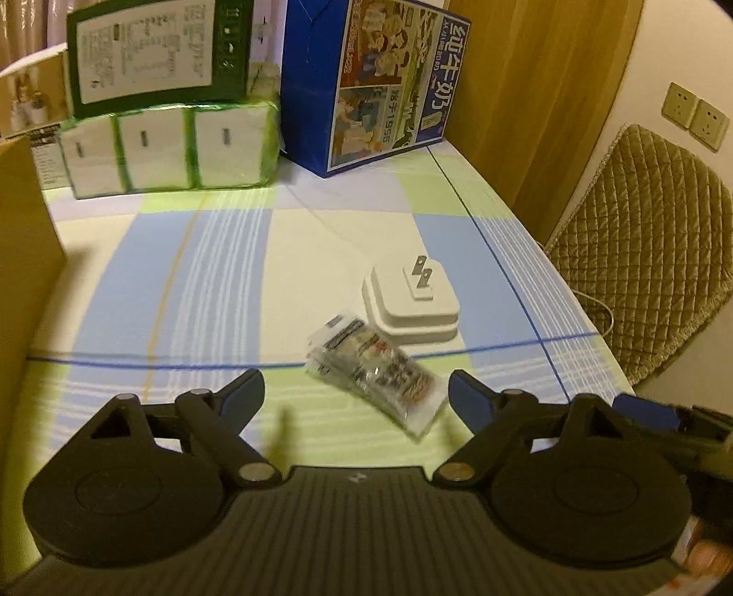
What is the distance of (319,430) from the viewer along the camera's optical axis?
0.186 metres

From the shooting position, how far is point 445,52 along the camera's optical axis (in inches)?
15.54

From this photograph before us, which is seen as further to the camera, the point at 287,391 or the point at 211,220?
the point at 211,220

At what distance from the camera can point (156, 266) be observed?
0.821 ft

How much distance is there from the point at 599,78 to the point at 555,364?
2.402 ft

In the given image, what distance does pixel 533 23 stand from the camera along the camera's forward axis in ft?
1.401

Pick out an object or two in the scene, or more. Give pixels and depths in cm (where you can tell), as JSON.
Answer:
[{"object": "clear plastic packet", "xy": [377, 372]}, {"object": "green box", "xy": [155, 50], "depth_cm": 21.9}, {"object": "checked tablecloth", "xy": [192, 274], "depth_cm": 25.1}, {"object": "green-wrapped tissue pack", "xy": [169, 146], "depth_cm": 29.1}, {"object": "blue milk carton box", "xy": [371, 82], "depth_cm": 33.8}, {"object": "cardboard wall", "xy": [23, 256]}]

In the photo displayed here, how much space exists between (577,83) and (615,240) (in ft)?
1.178

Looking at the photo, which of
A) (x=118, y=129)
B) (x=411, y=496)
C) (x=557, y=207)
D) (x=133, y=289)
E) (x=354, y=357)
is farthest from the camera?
(x=557, y=207)

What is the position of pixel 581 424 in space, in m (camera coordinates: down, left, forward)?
(0.033, -0.056, 0.068)

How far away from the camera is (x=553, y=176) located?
2.375ft

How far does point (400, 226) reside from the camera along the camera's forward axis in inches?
13.33

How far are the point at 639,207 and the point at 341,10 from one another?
0.674m

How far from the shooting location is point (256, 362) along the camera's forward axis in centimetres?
21.0

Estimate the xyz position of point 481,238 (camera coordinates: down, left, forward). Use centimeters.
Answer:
(-5.6, -13.3, 35.0)

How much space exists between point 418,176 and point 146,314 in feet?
1.173

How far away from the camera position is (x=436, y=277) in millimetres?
248

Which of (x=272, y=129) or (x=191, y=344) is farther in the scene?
(x=272, y=129)
